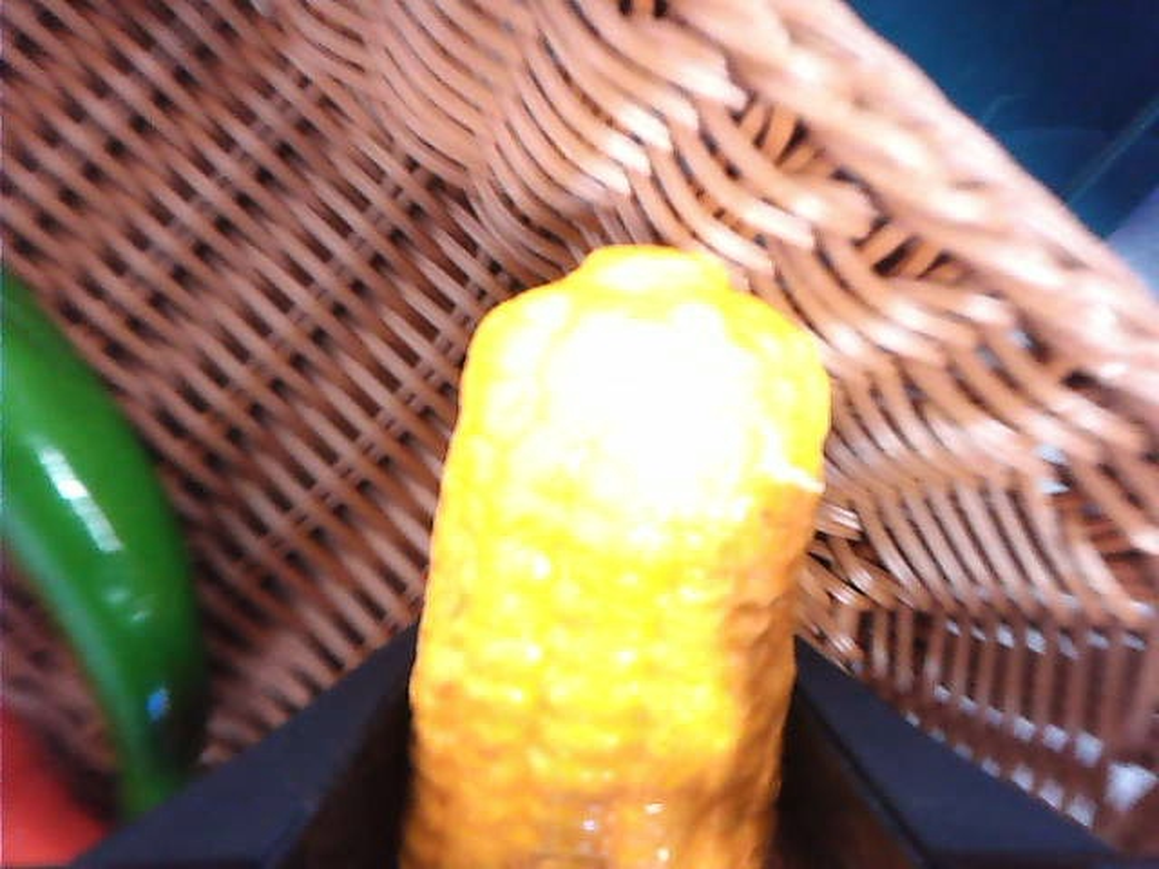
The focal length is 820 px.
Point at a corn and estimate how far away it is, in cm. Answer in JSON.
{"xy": [602, 679], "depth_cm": 7.4}
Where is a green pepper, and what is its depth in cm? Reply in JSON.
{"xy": [91, 534], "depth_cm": 11.6}
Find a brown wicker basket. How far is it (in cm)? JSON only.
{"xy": [276, 200], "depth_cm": 13.8}
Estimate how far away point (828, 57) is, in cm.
9.0
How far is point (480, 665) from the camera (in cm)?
7.7
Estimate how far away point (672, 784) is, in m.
0.07
